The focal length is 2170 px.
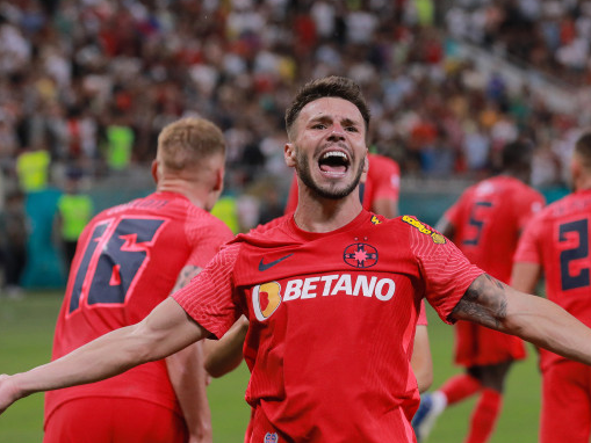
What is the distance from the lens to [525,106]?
195ft

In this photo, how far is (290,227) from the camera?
7693 millimetres

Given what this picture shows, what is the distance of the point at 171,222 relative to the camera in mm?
9354

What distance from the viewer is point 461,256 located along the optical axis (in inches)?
296

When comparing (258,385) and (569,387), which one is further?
(569,387)

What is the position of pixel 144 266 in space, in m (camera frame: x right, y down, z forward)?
(-0.63, 0.19, 9.11)

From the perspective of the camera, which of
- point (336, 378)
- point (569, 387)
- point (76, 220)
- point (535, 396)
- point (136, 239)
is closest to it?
point (336, 378)

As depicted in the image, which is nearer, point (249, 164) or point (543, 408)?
point (543, 408)

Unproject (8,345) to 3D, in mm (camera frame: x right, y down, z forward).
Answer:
(-3686, 1590, 27911)

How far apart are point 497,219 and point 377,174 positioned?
4.51ft

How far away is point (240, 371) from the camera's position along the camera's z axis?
25440 mm

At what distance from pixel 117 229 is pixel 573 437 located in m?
3.98

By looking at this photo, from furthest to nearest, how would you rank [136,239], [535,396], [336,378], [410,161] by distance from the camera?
[410,161] → [535,396] → [136,239] → [336,378]

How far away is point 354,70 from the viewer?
56.2 meters

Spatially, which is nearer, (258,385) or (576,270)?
(258,385)

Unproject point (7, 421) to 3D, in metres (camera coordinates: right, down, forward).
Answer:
(-2.60, 1.81, 19.64)

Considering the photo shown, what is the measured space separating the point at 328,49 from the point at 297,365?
1948 inches

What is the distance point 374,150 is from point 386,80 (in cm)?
3692

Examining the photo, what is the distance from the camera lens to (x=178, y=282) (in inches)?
349

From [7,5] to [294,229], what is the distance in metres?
40.0

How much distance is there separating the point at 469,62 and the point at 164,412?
53787mm

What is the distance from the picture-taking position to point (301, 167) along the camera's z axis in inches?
301

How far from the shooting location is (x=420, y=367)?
9.38 meters
